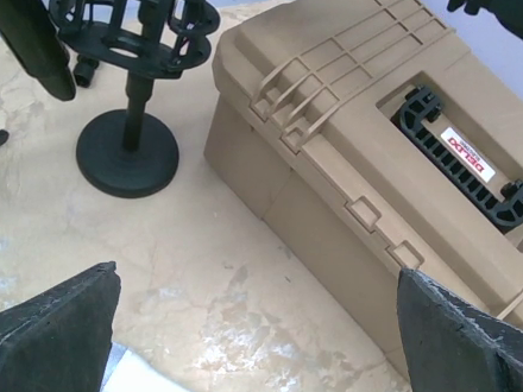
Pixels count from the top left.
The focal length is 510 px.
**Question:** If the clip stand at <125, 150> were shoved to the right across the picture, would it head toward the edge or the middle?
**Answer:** The middle

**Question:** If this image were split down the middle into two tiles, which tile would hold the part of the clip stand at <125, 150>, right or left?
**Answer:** Left

